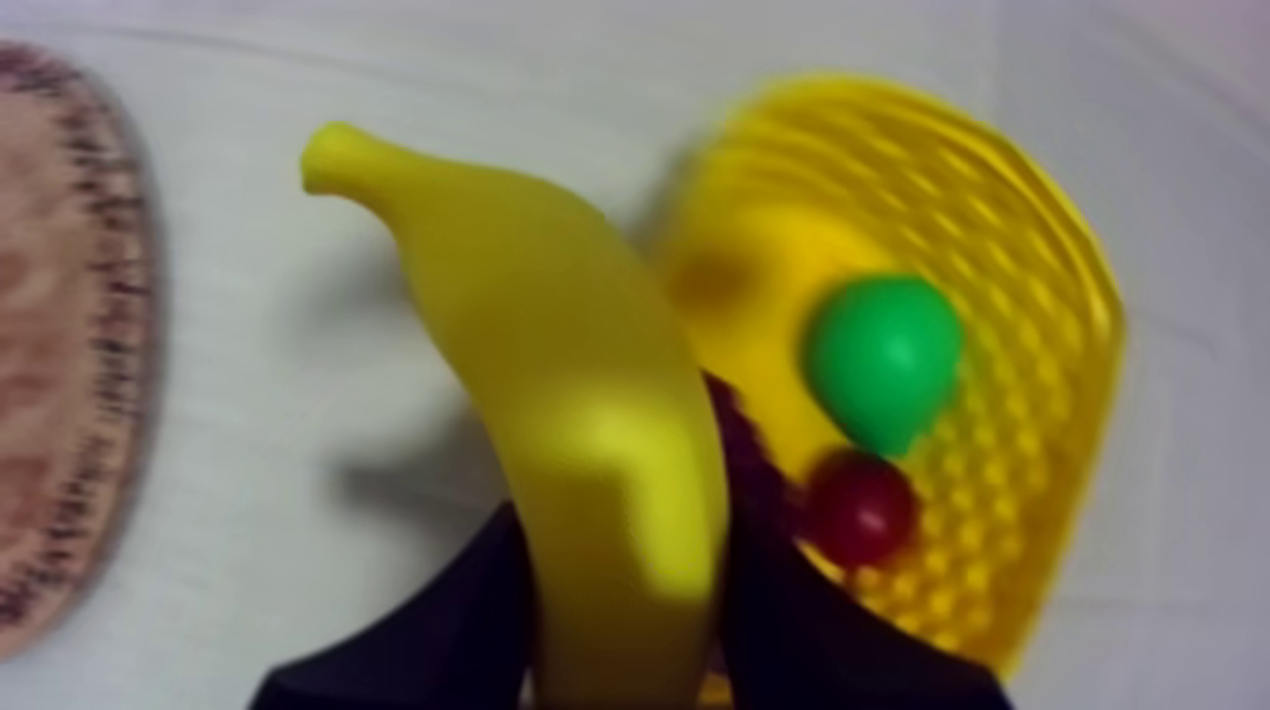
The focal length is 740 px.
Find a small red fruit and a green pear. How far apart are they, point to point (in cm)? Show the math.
Small red fruit: pixel (855, 508), depth ≈ 27.0 cm
Green pear: pixel (881, 361), depth ≈ 26.2 cm
Offset in the image plane ≈ 5.7 cm
Depth offset = 27.0 − 26.2 = 0.8 cm
Distance = √(offset in the image plane² + depth offset²) = √(5.7² + 0.8²) = 5.8 cm
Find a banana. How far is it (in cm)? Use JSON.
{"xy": [549, 321], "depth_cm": 10.8}
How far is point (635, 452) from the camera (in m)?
0.10
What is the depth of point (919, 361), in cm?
26.0
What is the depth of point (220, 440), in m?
0.26
